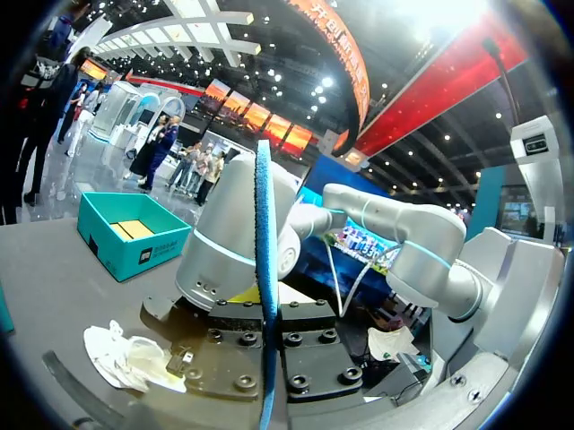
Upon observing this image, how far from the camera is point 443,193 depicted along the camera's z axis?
14.392 feet

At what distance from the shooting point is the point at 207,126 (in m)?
5.384

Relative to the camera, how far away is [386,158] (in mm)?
5453

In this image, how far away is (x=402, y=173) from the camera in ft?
18.318

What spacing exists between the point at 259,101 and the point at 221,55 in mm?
2107

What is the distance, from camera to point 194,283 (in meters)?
0.186

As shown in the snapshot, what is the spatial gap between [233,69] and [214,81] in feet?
3.181

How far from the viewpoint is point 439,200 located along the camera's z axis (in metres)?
4.763

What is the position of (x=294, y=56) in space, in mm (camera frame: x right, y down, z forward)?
(337, -3824, 3420)

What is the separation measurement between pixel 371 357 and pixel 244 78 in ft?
23.875

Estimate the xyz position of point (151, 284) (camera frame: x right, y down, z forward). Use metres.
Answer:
(-0.398, 0.215, 0.456)

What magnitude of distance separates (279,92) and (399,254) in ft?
20.721

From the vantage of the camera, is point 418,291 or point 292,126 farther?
point 292,126

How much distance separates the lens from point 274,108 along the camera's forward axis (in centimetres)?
561.8

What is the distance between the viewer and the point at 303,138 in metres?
5.790

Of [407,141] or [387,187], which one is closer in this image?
[407,141]

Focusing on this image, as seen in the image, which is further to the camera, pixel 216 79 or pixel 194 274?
pixel 216 79
